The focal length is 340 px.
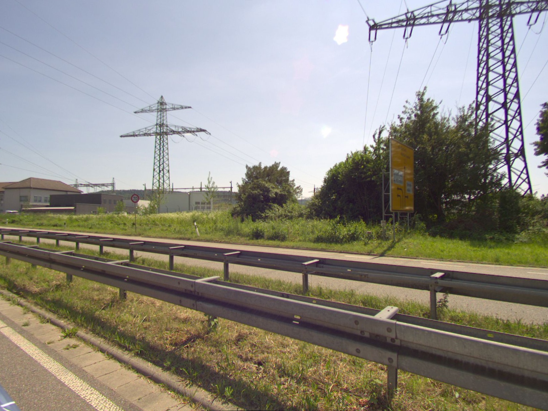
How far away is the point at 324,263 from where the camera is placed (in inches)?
465

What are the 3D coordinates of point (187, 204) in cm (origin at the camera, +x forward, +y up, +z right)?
(4341, 14, -1120)

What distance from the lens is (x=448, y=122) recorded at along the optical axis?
23.8 m

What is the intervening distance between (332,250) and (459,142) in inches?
454

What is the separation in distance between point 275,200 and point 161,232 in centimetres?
1072

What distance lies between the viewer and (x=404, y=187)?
17.8 meters

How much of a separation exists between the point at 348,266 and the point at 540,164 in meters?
22.7

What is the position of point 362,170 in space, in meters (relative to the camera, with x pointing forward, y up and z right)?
(25.66, 2.50, 6.49)

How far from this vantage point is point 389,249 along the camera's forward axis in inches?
611

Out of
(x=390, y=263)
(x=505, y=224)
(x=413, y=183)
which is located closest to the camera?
(x=390, y=263)

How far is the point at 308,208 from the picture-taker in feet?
94.3

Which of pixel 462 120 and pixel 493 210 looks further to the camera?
pixel 462 120

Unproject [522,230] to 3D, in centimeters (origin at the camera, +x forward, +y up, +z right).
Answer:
(1945, -131, 1338)

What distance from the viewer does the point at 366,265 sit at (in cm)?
1151

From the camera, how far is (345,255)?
1523 cm

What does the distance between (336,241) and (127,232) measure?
19.3 m

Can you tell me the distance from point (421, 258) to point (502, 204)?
10447mm

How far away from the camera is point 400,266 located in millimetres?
11247

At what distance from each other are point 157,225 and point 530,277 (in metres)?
29.8

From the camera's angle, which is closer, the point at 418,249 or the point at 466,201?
the point at 418,249

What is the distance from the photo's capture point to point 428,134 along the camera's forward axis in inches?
888

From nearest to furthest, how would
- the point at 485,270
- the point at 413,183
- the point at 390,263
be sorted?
the point at 485,270 < the point at 390,263 < the point at 413,183
